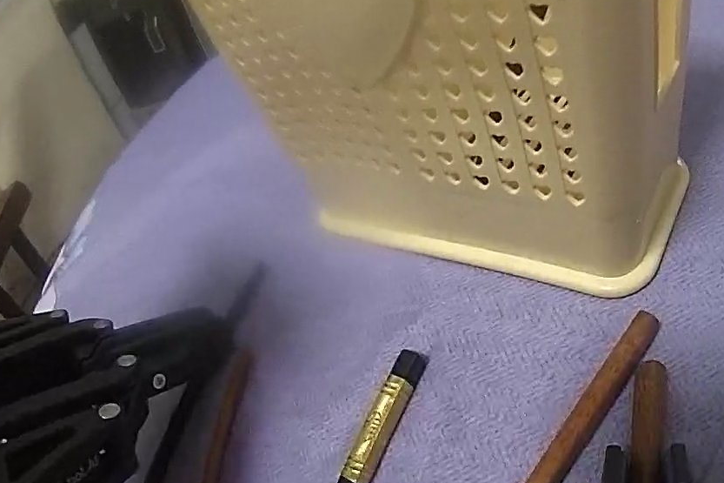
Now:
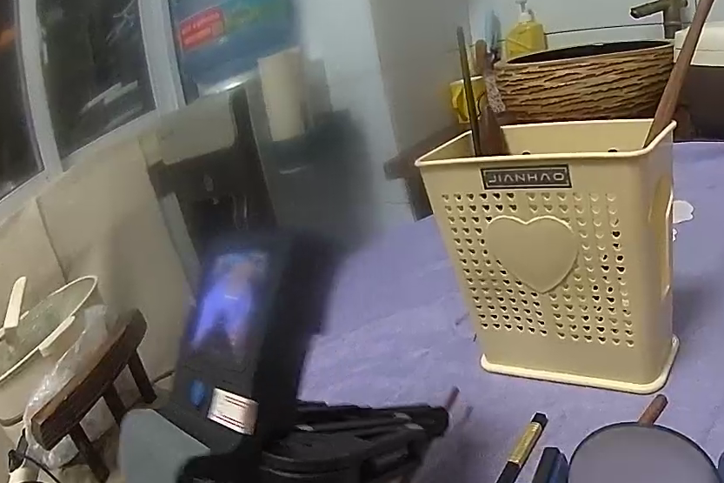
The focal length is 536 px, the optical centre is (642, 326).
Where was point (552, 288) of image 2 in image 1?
[385, 74]
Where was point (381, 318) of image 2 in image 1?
[219, 140]
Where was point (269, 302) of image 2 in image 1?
moved
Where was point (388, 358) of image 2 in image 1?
[204, 214]
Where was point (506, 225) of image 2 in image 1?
out of view
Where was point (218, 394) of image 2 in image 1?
out of view
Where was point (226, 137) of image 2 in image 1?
out of view
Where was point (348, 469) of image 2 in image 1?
moved
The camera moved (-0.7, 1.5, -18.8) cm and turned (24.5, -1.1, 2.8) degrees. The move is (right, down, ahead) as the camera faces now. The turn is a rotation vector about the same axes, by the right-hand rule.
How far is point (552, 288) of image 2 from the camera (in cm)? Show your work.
Match in image 1: (385, 74)
Lens distortion: too large to triangulate
Depth ≈ 30.5 cm
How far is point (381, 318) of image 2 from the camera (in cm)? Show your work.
Match in image 1: (219, 140)
Lens distortion: too large to triangulate
Depth ≈ 43.1 cm
